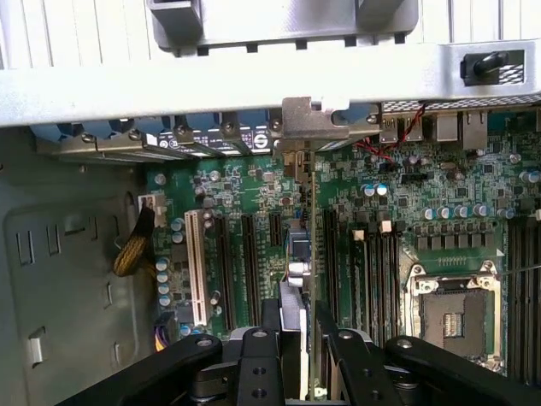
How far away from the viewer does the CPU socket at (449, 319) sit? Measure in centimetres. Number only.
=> 26.2
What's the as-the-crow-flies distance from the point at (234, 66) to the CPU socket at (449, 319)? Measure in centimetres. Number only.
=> 25.8
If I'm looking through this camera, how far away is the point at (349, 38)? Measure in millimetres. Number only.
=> 270
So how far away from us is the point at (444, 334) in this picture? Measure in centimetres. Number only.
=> 26.2
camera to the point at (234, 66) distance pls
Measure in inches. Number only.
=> 4.0
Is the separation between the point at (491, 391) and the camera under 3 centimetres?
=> no
